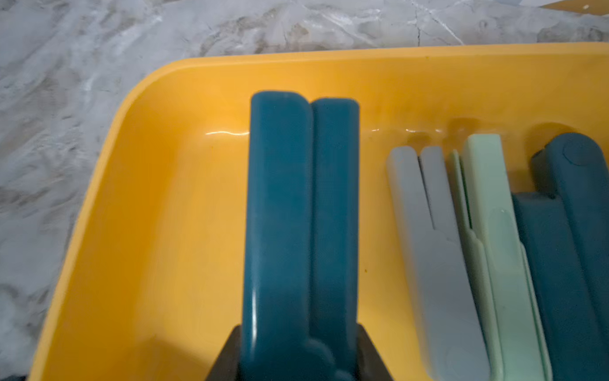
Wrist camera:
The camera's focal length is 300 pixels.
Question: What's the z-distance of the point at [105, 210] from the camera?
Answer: Its depth is about 19.1 cm.

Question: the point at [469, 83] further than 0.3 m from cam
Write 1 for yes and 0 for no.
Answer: 0

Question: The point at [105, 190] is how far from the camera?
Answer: 19.1 cm.

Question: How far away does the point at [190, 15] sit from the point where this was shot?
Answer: Roughly 32.1 cm.

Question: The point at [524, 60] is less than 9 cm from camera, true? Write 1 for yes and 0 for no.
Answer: 0

